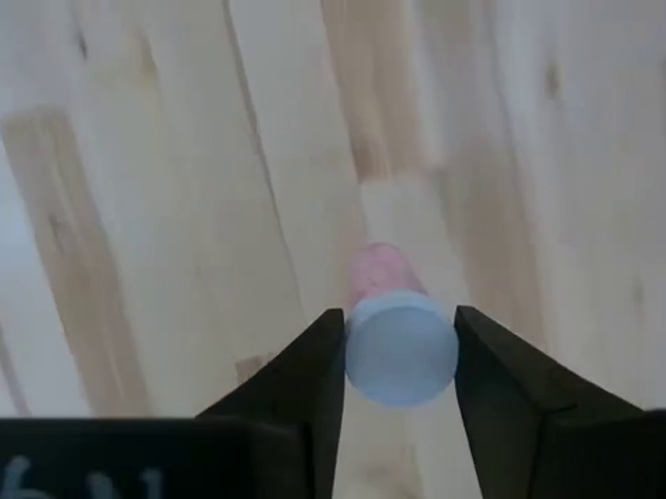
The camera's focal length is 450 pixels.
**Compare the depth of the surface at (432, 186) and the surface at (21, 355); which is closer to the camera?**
The surface at (432, 186).

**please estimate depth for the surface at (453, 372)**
97 mm.

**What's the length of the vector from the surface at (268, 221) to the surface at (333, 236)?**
35 mm.

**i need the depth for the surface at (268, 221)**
237 mm.

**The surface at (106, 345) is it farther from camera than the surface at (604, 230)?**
Yes.

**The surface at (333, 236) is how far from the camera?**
235 mm.

